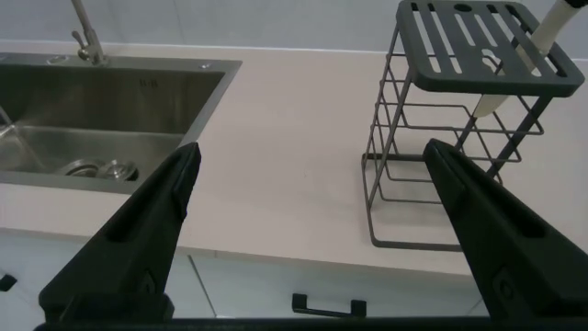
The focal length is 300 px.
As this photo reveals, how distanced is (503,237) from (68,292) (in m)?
0.107

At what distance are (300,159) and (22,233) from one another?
1.189 ft

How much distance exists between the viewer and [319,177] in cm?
42.3

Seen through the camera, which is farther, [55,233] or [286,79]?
[286,79]

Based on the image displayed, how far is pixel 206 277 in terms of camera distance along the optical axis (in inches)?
15.48

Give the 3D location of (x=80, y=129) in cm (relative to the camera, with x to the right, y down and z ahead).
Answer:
(-54.5, -10.8, 76.9)

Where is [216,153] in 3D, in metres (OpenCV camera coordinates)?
(-0.117, -0.028, 0.460)

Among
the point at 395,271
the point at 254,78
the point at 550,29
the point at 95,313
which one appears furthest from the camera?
the point at 254,78

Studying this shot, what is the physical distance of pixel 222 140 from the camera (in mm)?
483

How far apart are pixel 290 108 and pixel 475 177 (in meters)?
0.469

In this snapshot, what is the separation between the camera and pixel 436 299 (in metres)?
0.376

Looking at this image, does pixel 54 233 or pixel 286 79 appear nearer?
pixel 54 233

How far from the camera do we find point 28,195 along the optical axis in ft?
1.318

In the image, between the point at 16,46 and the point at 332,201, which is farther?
the point at 16,46

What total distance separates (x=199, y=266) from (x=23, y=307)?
0.491 m

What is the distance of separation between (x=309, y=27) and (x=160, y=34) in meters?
0.376

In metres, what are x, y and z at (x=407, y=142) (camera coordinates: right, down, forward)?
(0.183, -0.046, 0.481)

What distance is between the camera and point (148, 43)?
0.776m

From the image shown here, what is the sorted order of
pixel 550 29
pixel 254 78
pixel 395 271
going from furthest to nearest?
1. pixel 254 78
2. pixel 395 271
3. pixel 550 29

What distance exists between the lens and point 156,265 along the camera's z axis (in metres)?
0.086

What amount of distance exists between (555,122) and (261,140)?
1.677 feet

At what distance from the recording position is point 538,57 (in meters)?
0.231

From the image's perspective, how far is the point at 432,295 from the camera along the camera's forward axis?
37.0 centimetres
